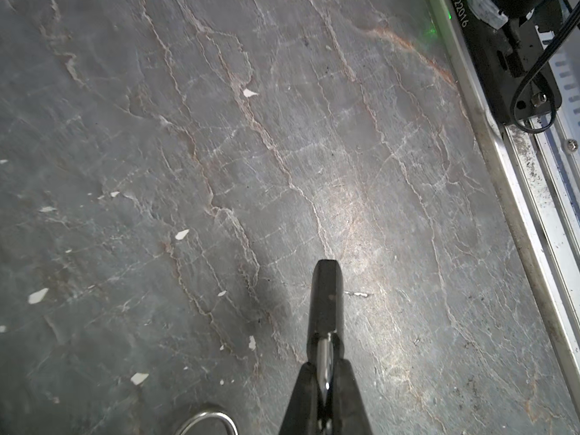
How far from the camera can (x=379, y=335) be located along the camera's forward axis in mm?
156

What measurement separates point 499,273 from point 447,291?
0.155 ft

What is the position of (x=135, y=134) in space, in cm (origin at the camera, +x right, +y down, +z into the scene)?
(-7.2, -3.7, 14.8)

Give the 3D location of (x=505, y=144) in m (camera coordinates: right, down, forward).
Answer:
(0.165, -0.052, 0.201)

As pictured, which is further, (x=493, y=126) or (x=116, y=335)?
(x=493, y=126)

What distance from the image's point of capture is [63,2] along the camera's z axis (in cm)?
15.2

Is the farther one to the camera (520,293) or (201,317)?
(520,293)

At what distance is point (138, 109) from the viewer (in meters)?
0.150

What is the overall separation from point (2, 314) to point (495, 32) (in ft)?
1.071

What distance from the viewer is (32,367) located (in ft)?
0.414

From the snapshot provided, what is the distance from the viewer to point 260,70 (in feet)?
0.548

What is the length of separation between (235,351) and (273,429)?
39 millimetres

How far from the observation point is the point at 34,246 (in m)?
0.133

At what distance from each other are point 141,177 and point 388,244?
0.439ft

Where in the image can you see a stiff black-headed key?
[327,295]

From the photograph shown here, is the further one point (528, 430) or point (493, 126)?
point (493, 126)

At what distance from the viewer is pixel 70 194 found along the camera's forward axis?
139mm

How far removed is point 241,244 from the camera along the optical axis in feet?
0.490
